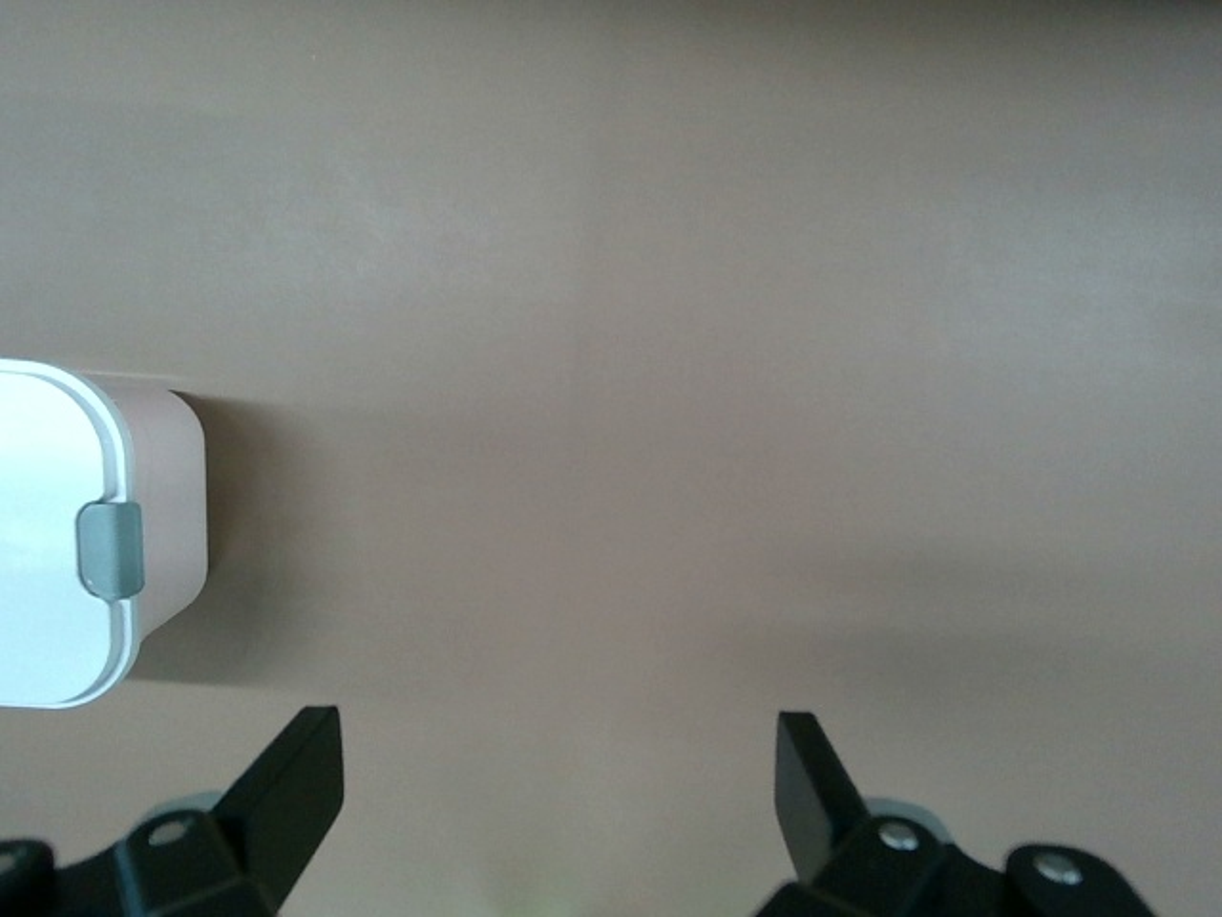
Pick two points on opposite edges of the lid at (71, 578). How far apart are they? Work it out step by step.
Physical span ≈ 22.2 cm
Edges: (71, 375), (71, 703)
Span in pixels = 703 - 375 = 328 px
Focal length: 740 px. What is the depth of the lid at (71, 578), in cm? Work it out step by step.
Depth = focal length * physical span / span in pixels = 740 * 22.2 / 328 = 50.1 cm
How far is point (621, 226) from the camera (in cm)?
59.1
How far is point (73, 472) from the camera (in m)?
0.477
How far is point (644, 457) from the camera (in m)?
0.615
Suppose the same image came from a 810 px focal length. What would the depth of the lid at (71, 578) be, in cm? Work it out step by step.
Depth = focal length * physical span / span in pixels = 810 * 22.2 / 328 = 54.8 cm
